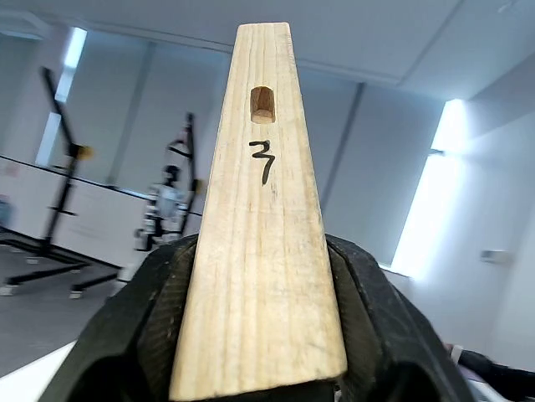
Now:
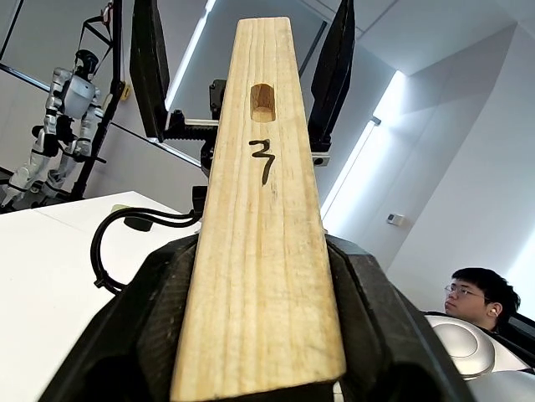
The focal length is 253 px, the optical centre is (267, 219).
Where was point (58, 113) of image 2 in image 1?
[153, 216]
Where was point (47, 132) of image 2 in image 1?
[147, 233]
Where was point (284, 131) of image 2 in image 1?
moved
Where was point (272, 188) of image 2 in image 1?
moved
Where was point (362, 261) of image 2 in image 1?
on the gripper
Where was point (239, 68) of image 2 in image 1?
moved
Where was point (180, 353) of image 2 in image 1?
on the gripper
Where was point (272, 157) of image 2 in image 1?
moved
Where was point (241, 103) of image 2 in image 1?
moved
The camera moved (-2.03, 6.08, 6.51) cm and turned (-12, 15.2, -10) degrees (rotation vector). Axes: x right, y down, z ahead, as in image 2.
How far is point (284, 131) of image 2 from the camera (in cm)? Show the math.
Match in image 1: it moved, so can't triangulate
Depth by eye ≈ 10.9 cm
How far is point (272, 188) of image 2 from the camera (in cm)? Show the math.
Match in image 1: it moved, so can't triangulate
Depth by eye ≈ 9.2 cm
